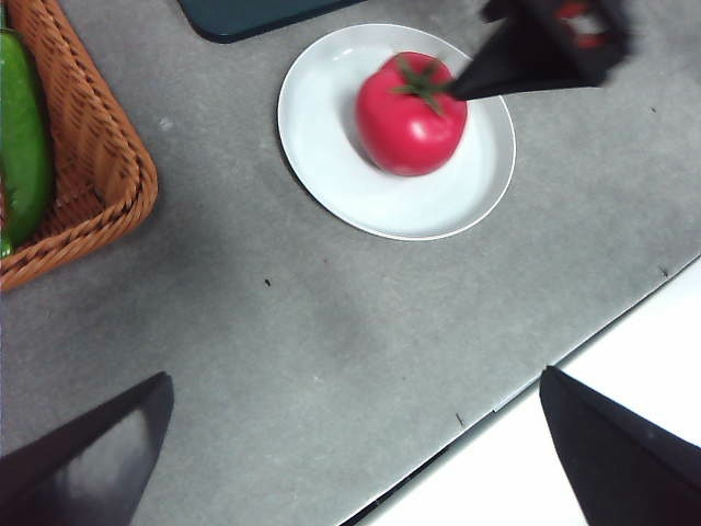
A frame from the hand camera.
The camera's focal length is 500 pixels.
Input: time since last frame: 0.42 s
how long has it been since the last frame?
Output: it's been 0.42 s since the last frame.
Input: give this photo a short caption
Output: red tomato on a white plate
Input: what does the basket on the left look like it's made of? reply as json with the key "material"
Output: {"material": "wicker"}
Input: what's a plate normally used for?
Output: it's normally used for holding or serving food.
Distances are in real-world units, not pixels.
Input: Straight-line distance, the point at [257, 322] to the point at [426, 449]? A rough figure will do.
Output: roughly 14 centimetres
